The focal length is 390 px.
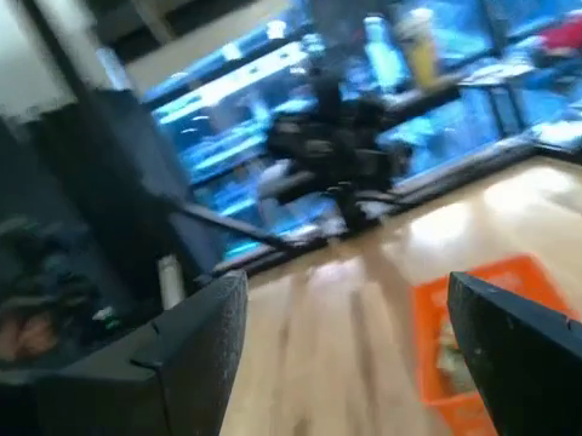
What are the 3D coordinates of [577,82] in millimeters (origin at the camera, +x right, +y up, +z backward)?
(2124, 1003, -2774)

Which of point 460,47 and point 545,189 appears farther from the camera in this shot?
point 460,47

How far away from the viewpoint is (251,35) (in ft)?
10.391

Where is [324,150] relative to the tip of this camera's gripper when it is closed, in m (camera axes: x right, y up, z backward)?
(0.032, 0.116, -0.461)

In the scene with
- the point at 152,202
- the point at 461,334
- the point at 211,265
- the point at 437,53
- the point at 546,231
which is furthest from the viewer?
the point at 437,53

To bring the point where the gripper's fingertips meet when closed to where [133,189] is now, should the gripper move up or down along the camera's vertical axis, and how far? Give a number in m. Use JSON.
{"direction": "up", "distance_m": 0.074}

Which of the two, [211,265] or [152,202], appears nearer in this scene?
[152,202]

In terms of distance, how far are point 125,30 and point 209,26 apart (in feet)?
2.249

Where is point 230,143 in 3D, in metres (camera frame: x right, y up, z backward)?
(-0.513, 0.644, -3.432)

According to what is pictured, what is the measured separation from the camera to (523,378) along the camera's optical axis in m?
0.072

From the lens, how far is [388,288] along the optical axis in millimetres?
521

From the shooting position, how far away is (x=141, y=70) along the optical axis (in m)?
3.383

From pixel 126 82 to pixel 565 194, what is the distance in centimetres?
357.5

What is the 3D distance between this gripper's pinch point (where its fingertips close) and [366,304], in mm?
422

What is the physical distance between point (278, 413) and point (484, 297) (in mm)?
357

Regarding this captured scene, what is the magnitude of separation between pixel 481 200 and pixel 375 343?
1.198 feet

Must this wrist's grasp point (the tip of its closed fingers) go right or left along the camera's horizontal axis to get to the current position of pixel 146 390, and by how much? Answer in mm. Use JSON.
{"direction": "left", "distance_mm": 37}

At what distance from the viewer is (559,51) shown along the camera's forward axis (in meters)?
2.744

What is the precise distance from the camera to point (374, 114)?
0.582m

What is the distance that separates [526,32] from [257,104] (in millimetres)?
2127

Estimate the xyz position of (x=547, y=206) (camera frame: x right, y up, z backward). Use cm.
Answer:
(35.9, 1.6, -52.8)

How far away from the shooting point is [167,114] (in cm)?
345.8

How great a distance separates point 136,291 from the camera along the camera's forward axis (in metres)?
0.974

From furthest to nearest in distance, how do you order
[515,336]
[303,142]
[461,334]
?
[303,142]
[461,334]
[515,336]

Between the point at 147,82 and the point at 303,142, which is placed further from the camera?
the point at 147,82

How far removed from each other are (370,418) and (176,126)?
3.458m

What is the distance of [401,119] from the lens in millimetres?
1341
